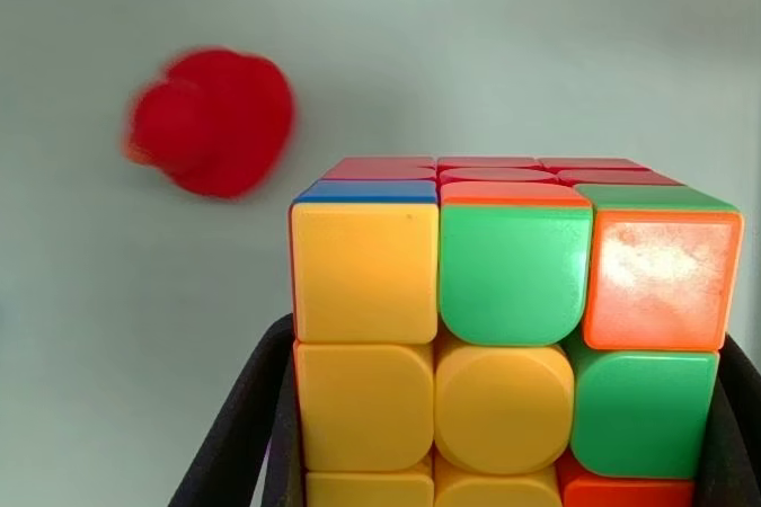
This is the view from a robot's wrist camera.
[INFO] width across the puzzle cube: 0.02 metres
[INFO] the puzzle cube depth value: 0.11 metres
